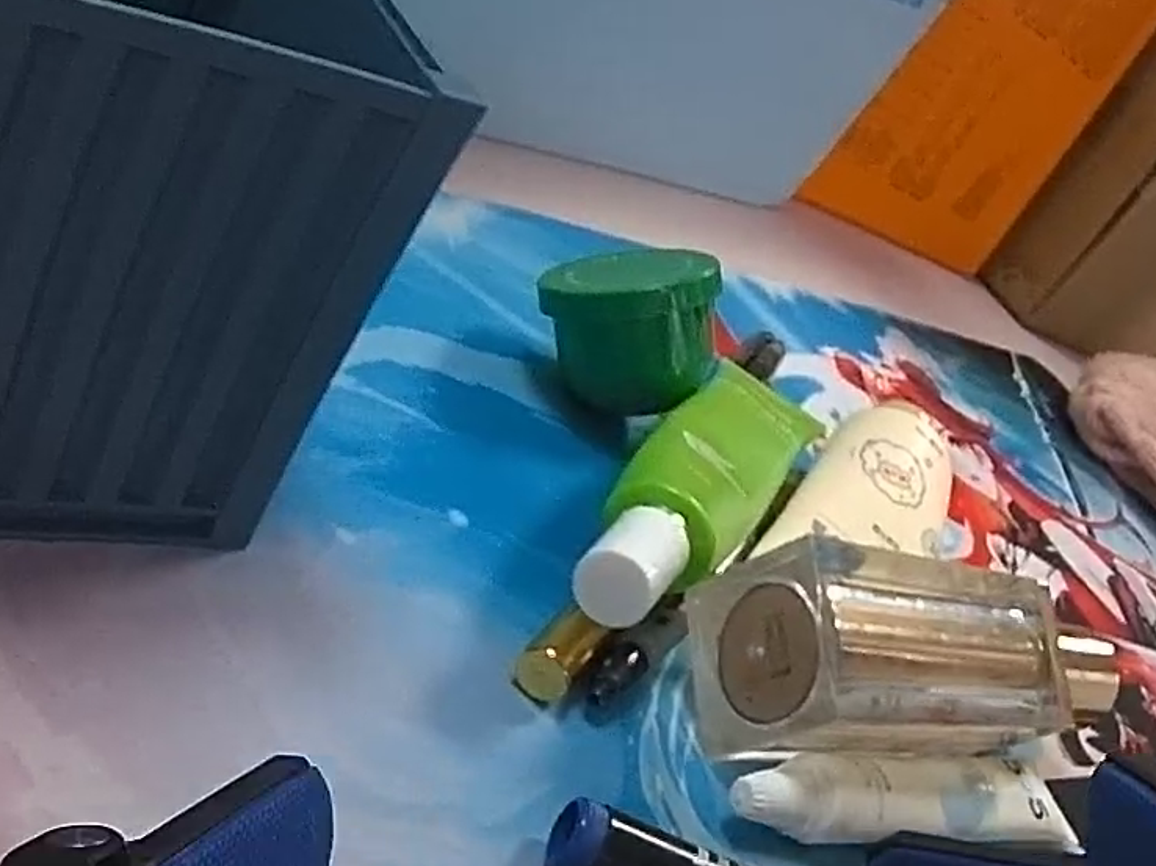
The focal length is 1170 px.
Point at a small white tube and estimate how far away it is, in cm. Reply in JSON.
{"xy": [901, 793], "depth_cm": 23.6}
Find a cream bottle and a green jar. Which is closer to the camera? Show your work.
Cream bottle: pixel (876, 479), depth ≈ 31.5 cm
Green jar: pixel (630, 326), depth ≈ 28.4 cm
Compare the depths: 28.4 < 31.5
Answer: green jar
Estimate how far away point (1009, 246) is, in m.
0.728
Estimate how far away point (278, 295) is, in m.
0.166
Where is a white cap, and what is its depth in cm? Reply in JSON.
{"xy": [633, 567], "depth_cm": 21.1}
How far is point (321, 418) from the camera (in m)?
0.238
